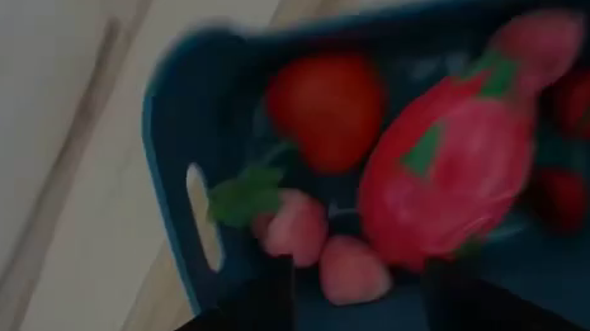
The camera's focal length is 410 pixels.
In Hebrew reading order, which of the big pink dragon fruit at 445,170 or the red round fruit at 325,95 would be read last?
1: the red round fruit
2: the big pink dragon fruit
1
Which has less clearance from the photo's bottom edge, the big pink dragon fruit at 445,170 or the red round fruit at 325,95?
1: the red round fruit
2: the big pink dragon fruit
2
After mirroring the image left-to-right, would the red round fruit at 325,95 sit to the left or right of the big pink dragon fruit at 445,170?
1: right
2: left
1
